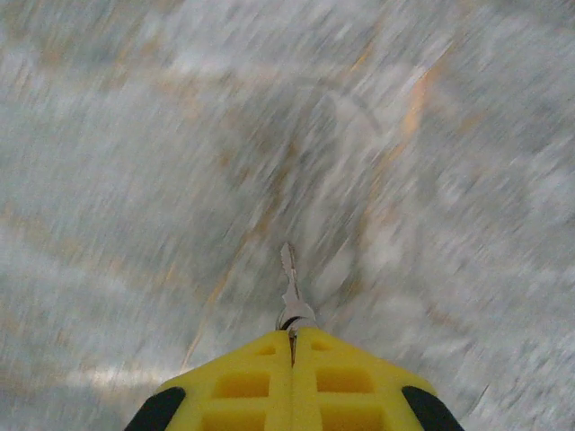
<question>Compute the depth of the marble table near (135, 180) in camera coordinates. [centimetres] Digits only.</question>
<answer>9.4</answer>
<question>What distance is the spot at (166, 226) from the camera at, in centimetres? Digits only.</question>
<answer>9.7</answer>
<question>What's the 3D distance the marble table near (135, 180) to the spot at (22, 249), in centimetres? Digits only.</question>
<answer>3.8</answer>
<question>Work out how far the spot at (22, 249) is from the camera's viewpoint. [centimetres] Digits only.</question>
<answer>9.6</answer>
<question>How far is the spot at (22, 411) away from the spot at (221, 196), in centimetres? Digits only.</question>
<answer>9.4</answer>
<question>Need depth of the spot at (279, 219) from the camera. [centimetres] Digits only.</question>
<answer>9.8</answer>
